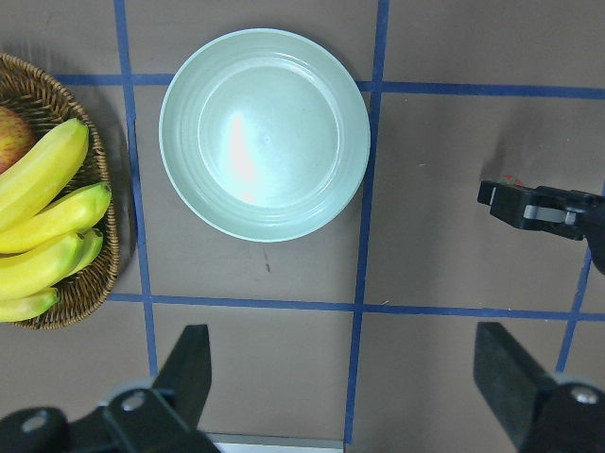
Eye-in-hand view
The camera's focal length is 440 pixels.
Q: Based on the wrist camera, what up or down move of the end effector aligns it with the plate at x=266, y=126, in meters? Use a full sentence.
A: In the end effector frame, the vertical misalignment between the approach axis and the plate is 0.08 m up.
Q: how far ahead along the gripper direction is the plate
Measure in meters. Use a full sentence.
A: The along-axis distance from the fingertips to the plate works out to 0.29 m.
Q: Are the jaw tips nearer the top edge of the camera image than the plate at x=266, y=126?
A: No.
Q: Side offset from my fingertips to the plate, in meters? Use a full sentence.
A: Laterally, the plate lies away from the gripper tips by 0.06 m left.
